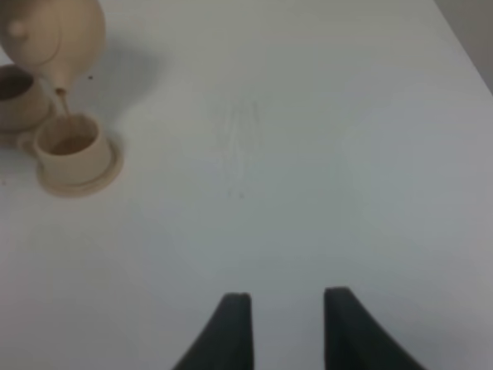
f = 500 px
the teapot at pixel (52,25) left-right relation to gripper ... Left.
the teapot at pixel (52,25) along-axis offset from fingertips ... 10 inches.
